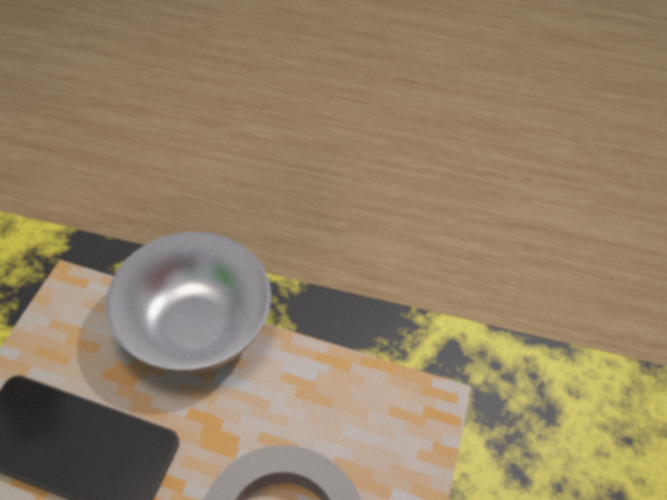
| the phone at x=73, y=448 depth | 49.3 centimeters |
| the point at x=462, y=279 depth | 138.8 centimeters |
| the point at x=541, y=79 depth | 179.3 centimeters |
